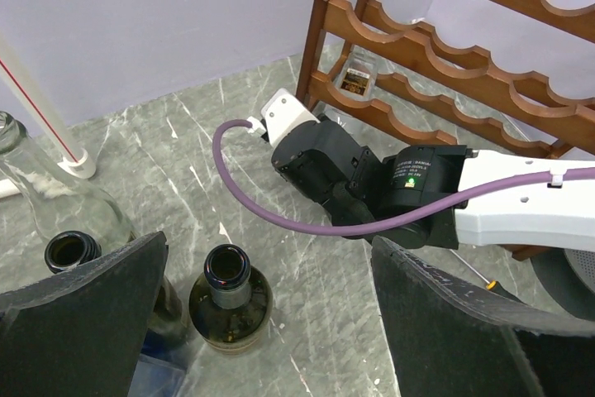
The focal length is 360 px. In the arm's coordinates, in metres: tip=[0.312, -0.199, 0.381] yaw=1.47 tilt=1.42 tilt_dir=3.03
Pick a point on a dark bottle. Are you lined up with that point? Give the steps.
Dark bottle: pixel (230, 299)
Spot straight below the gripper: (250, 327)
Error right in the picture ≈ -0.017 m
Error up in the picture ≈ 0.005 m
Picture right, in the arm's axes = (cos(yaw), sin(yaw)) = (cos(1.47), sin(1.47)) = (0.101, 0.995)
Picture up, in the arm's axes = (-sin(yaw), cos(yaw)) = (-0.995, 0.101)
Move = error right × picture right + error up × picture up = -0.017 × (0.101, 0.995) + 0.005 × (-0.995, 0.101) = (-0.007, -0.016) m
Goal = tip + move = (0.312, -0.199) + (-0.007, -0.016) = (0.305, -0.215) m
Length of the move = √((-0.007)² + (-0.016)²) = 0.017 m
Lined up (within 0.02 m)? 0.017 < 0.02, so yes
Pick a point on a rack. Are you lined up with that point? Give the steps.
Rack: pixel (571, 119)
Spot straight below the gripper: (250, 327)
Error right in the picture ≈ 0.316 m
Error up in the picture ≈ 0.202 m
Picture right, in the arm's axes = (cos(yaw), sin(yaw)) = (cos(1.47), sin(1.47)) = (0.101, 0.995)
Picture up, in the arm's axes = (-sin(yaw), cos(yaw)) = (-0.995, 0.101)
Move = error right × picture right + error up × picture up = 0.316 × (0.101, 0.995) + 0.202 × (-0.995, 0.101) = (-0.169, 0.335) m
Goal = tip + move = (0.312, -0.199) + (-0.169, 0.335) = (0.143, 0.136) m
Length of the move = √((-0.169)² + 0.335²) = 0.375 m
Lined up (within 0.02 m)? 0.375 ≥ 0.02, so no
